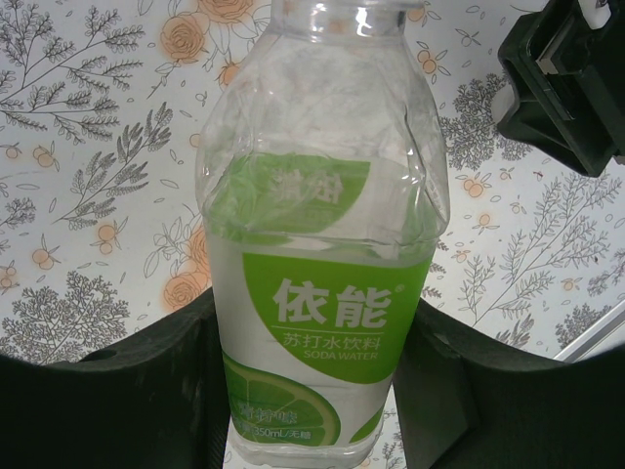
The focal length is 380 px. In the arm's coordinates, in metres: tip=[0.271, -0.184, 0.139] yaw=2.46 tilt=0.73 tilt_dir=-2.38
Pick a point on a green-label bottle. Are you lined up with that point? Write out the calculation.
Green-label bottle: at (322, 293)
Going straight down, the gripper lands at: (312, 283)
Gap right in the picture ≈ -0.004 m
Gap up in the picture ≈ 0.015 m, ignoring height (the point only appears below the landing spot because of the viewpoint)
Picture right, in the arm's axes = (cos(yaw), sin(yaw)) = (cos(2.46), sin(2.46)) = (-0.777, 0.630)
Picture up, in the arm's axes = (-sin(yaw), cos(yaw)) = (-0.630, -0.777)
Move = gap right × picture right + gap up × picture up = -0.004 × (-0.777, 0.630) + 0.015 × (-0.630, -0.777) = (-0.006, -0.014) m
Goal = tip + move = (0.271, -0.184) + (-0.006, -0.014) = (0.265, -0.198) m
Length of the move = √((-0.006)² + (-0.014)²) = 0.015 m
Lined up (within 0.02 m)? 0.015 < 0.02, so yes
